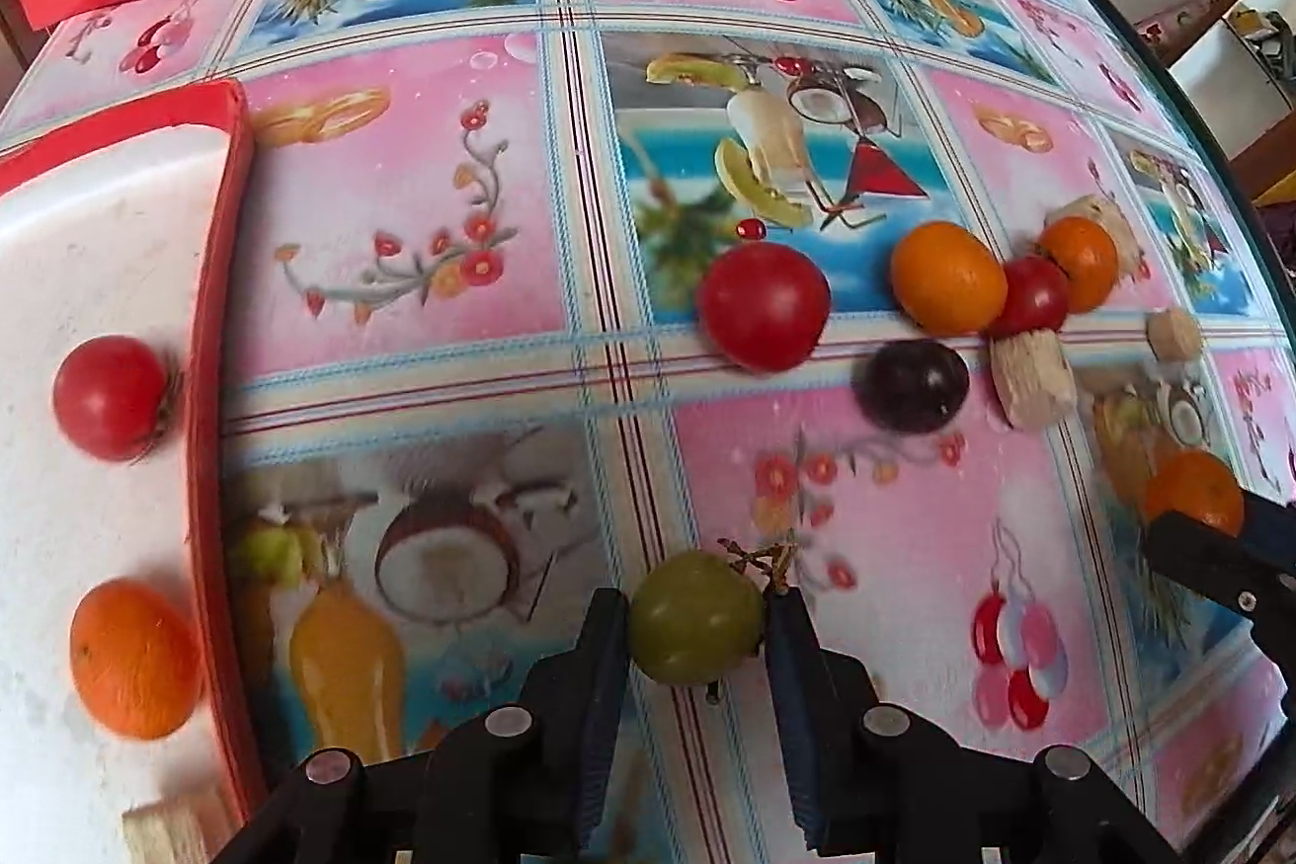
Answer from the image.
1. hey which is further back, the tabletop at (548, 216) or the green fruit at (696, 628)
the tabletop
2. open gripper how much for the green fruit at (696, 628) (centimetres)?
approx. 2.7 centimetres
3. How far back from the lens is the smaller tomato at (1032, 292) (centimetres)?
approx. 16.2 centimetres
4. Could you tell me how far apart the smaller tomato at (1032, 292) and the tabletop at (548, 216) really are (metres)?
approx. 0.145 metres
